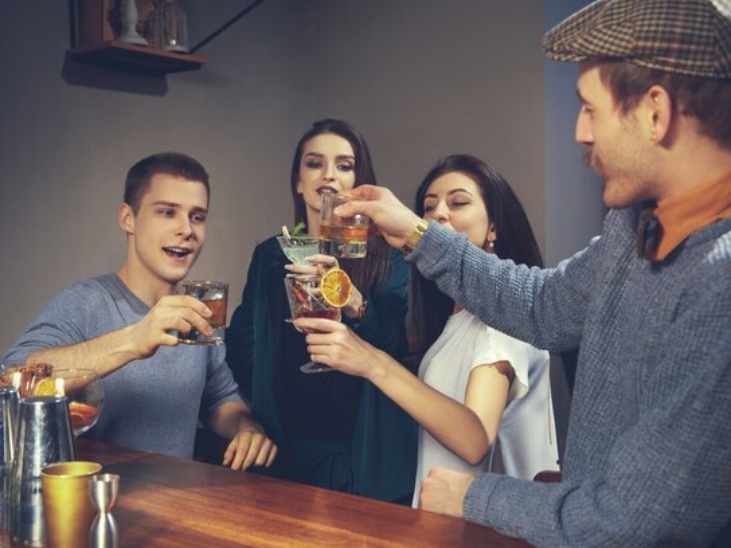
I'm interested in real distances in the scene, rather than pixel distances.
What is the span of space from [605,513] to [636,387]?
0.70 ft

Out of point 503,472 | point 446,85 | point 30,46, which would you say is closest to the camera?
point 503,472

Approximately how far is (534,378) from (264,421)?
2.56 ft

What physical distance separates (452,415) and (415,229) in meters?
0.45

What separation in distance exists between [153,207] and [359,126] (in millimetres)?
2127

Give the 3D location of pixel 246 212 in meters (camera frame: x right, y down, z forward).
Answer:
(-0.59, -0.31, 4.10)

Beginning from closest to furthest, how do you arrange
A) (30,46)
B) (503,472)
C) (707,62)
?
(707,62) < (503,472) < (30,46)

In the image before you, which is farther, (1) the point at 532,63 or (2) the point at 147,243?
(1) the point at 532,63

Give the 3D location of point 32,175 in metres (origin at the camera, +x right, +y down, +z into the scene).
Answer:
(-1.31, -0.39, 3.24)

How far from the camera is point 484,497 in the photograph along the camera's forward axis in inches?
47.7

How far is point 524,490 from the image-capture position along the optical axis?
46.5 inches

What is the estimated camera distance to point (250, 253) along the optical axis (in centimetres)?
413

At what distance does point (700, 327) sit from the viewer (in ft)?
3.42

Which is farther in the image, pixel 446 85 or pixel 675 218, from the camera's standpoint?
pixel 446 85

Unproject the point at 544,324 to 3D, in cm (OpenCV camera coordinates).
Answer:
(36, 10, 163)

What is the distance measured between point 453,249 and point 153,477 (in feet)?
2.43

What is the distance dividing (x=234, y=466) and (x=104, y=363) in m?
0.37

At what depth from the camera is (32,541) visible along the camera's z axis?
3.91ft

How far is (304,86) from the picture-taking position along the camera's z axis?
4.40 m

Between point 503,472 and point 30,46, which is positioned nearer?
point 503,472

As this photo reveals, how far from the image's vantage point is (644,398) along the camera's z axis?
1.14 m

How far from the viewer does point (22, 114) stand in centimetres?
320

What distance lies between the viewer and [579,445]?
4.41 feet
